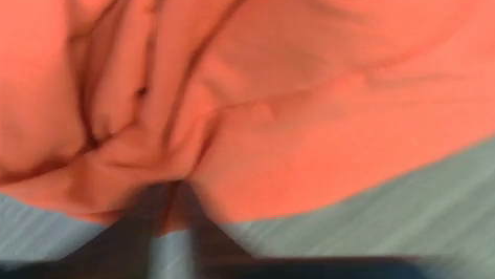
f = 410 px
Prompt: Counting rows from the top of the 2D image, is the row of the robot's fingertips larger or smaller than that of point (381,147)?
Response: Larger

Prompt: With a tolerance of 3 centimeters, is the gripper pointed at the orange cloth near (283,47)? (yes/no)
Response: No

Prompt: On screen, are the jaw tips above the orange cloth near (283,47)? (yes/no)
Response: No

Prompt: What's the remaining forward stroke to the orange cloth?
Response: 1.6 centimeters

